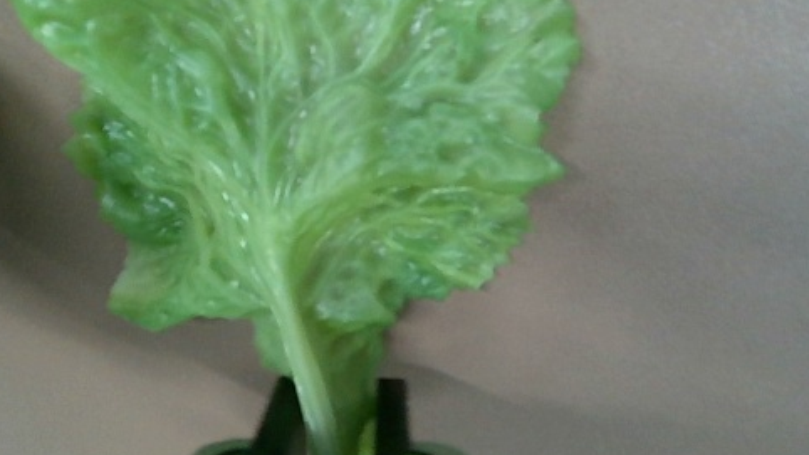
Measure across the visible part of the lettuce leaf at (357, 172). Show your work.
Actual size ≈ 10.0 cm
Endpoints: (127, 247), (549, 110)
Size in the image = √((549 − 127)² + (247 − 110)²) = 444 px
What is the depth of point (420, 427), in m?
0.172
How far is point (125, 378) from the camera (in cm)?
18.3
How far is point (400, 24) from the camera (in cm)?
12.8
